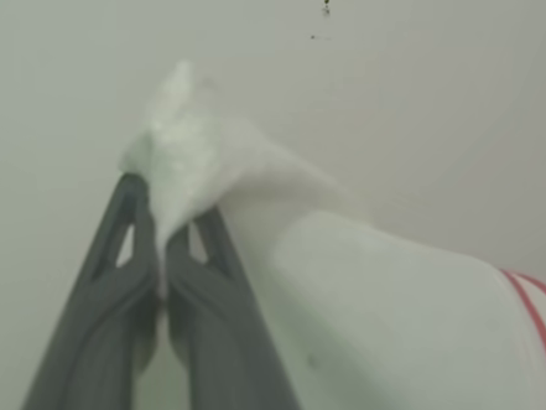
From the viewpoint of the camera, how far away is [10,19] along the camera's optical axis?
337 mm

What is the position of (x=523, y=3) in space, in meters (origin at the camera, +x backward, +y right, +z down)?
(-0.418, 0.168, -0.137)

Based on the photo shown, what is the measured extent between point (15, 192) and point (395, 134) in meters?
0.242

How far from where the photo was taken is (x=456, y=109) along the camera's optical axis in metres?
0.414

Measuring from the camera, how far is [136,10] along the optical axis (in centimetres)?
35.9

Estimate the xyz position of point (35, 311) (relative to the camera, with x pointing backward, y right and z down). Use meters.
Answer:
(-0.338, -0.136, 0.061)

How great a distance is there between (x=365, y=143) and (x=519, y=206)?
0.359ft

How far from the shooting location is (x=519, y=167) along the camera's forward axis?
42.6 centimetres

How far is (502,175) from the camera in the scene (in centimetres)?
41.9

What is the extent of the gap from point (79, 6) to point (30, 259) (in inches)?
6.12

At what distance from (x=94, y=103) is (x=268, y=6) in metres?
0.128

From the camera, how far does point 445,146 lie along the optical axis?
0.409 metres

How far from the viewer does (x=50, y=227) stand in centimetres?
35.0

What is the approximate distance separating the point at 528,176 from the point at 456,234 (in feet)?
0.277

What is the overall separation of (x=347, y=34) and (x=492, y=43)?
0.328 feet

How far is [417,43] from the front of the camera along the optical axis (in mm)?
412

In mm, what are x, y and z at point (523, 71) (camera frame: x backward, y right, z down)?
(-426, 168, -92)

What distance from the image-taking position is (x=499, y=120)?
42.3 centimetres
